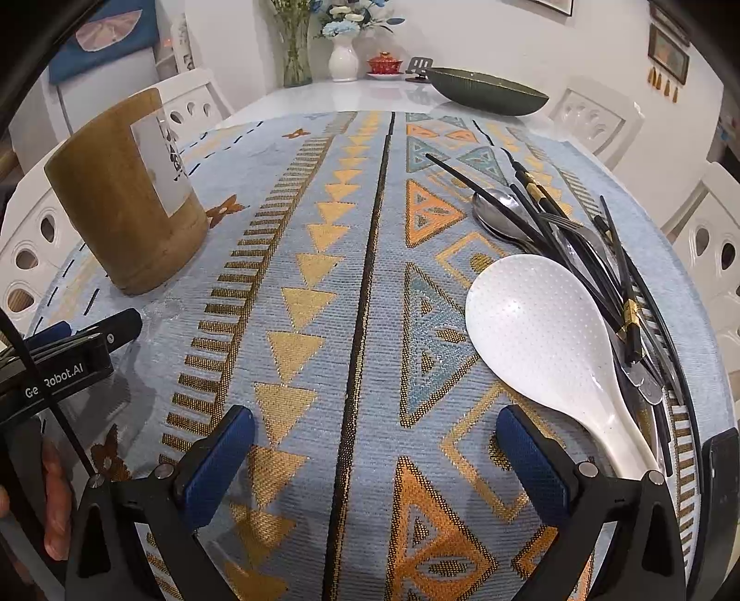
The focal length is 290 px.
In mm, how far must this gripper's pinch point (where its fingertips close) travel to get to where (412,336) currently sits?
37

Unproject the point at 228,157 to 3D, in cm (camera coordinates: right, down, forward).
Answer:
(-17.5, -20.9, 27.0)

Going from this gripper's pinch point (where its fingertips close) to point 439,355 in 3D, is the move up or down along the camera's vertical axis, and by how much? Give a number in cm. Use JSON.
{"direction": "up", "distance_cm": 2.4}

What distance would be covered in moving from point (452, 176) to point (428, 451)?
21.5 cm

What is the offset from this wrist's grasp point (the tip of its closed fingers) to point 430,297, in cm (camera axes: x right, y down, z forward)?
(2.9, -5.2, 1.3)

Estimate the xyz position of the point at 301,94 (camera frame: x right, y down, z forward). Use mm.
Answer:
(-180, -601, 530)

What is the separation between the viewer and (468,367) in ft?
0.396

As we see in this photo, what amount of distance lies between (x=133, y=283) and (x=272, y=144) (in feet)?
0.816

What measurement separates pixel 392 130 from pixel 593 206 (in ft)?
0.834

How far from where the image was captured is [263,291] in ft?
0.477

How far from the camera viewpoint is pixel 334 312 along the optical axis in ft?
0.452

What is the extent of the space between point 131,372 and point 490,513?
19.3 cm

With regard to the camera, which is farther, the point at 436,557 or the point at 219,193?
the point at 219,193

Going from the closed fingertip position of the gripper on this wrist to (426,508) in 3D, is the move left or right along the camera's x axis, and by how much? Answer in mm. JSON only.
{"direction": "right", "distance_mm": 20}

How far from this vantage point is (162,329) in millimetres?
134

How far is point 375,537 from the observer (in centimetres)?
8.4

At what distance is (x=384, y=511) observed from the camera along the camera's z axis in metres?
0.089

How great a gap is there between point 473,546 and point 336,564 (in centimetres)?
5.2

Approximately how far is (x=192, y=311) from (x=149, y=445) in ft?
0.259

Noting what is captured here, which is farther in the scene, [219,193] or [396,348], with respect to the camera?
[219,193]

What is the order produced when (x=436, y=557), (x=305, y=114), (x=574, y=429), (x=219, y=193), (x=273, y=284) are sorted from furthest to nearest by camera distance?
(x=305, y=114) > (x=219, y=193) > (x=273, y=284) > (x=574, y=429) > (x=436, y=557)

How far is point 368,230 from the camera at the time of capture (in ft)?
0.560

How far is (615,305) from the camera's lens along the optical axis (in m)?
0.117

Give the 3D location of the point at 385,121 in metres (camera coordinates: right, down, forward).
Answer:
(0.021, -0.292, 0.325)

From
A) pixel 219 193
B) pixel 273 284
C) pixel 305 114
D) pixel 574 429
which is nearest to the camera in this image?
pixel 574 429

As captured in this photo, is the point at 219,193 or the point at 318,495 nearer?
the point at 318,495

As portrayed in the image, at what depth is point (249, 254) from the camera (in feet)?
0.534
